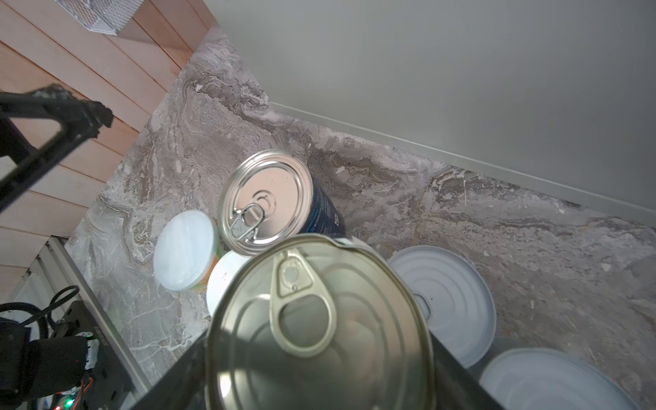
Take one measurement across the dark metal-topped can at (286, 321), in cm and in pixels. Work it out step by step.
Physical size ≈ 7.1 cm
Opposite edges: (212, 321), (424, 321)
Size in the image = 424 − 212 = 212 px
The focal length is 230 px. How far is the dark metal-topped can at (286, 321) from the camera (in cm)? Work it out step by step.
Distance = focal length × physical size / size in the image = 230 × 7.1 / 212 = 7.7 cm
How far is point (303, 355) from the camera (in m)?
0.072
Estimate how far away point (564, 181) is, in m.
0.186
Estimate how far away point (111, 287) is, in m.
0.371
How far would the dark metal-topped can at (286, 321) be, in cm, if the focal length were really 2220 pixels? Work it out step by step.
Distance = focal length × physical size / size in the image = 2220 × 7.1 / 212 = 74.3 cm
